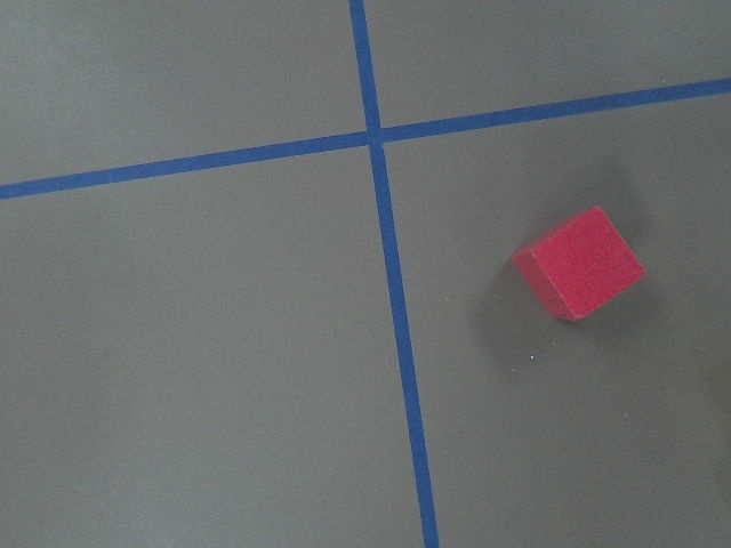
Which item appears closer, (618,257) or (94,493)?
(618,257)

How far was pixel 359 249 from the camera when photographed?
0.363 metres

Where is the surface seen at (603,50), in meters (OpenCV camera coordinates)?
(0.162, -0.153, 0.359)

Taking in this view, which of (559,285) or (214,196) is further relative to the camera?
(214,196)

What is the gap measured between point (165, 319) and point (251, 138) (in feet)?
0.455

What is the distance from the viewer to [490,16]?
1.189 feet

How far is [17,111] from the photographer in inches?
14.71

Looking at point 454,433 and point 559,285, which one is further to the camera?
point 454,433

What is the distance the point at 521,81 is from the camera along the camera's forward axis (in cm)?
36.1

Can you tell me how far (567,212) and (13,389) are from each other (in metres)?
0.403

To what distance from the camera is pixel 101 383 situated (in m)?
0.368

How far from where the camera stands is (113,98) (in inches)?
14.61

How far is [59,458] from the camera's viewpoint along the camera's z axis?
36.8 cm

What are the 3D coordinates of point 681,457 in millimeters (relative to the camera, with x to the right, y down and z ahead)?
(212, 122, 354)

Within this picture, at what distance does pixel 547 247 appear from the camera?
0.309 meters

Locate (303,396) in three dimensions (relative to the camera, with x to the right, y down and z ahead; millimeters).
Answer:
(-43, 82, 362)

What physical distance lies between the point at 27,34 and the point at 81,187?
117 millimetres

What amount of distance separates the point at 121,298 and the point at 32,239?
7.7 centimetres

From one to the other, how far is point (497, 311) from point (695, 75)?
0.208 metres

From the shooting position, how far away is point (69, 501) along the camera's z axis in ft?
1.206

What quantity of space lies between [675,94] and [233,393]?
36.3 centimetres
